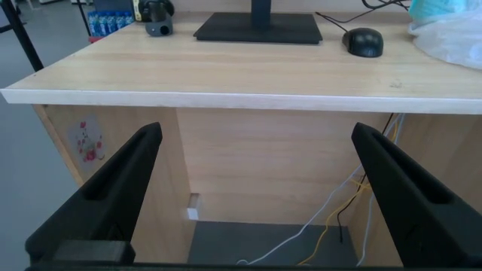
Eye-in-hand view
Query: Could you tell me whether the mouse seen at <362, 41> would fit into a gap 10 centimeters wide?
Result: yes
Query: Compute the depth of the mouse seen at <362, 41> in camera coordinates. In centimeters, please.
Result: 37.3 centimeters
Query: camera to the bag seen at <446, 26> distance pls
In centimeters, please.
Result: 35.5 centimeters
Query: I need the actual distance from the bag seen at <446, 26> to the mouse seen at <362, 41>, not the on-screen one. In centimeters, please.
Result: 11.9 centimeters
